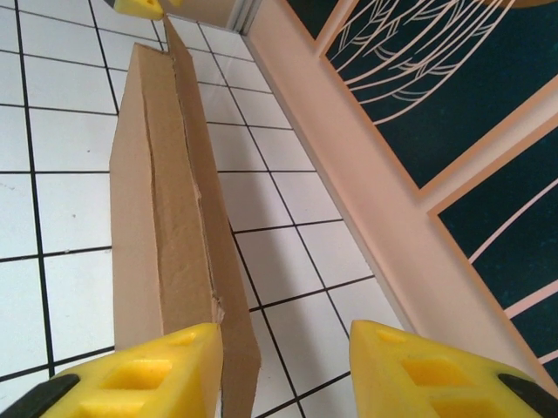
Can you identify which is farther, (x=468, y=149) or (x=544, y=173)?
(x=468, y=149)

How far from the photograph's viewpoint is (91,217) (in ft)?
1.175

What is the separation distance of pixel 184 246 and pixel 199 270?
0.018 m

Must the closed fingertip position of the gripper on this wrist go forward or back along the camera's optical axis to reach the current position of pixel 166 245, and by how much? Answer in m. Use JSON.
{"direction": "forward", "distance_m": 0.104}

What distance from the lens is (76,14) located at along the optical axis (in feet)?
1.769

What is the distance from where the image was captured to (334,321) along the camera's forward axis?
423 mm

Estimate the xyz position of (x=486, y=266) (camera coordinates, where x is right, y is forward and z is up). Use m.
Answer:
(0.254, 0.417, -0.066)

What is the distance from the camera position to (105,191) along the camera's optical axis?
38.3 cm

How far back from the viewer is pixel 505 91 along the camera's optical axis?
39.1 cm

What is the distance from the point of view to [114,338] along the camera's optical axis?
30.1 cm

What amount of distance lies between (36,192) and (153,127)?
0.613 feet

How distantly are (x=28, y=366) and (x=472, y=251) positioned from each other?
473 millimetres

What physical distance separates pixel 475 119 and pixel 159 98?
367 millimetres

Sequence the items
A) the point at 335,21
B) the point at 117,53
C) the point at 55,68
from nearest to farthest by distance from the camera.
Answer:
the point at 55,68 → the point at 117,53 → the point at 335,21

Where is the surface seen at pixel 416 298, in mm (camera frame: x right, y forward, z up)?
(197, 491, -123)

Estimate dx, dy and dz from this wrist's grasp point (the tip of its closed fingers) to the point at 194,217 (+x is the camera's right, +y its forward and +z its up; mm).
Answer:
(-55, 125, 31)

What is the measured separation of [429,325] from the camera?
0.477 m

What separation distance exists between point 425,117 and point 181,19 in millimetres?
516

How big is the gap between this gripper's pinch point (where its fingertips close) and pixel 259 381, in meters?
0.280

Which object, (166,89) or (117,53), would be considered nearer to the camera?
(166,89)

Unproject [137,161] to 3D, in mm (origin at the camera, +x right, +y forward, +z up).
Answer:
(-107, 259, 39)

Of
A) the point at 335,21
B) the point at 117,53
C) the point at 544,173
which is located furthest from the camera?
the point at 335,21

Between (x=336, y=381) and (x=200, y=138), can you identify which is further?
(x=336, y=381)

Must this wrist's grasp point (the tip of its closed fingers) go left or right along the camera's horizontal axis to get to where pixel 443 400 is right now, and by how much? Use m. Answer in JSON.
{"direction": "right", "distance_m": 0.025}

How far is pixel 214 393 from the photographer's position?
0.277ft

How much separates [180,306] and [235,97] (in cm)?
50.1

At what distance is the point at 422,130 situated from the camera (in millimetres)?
474
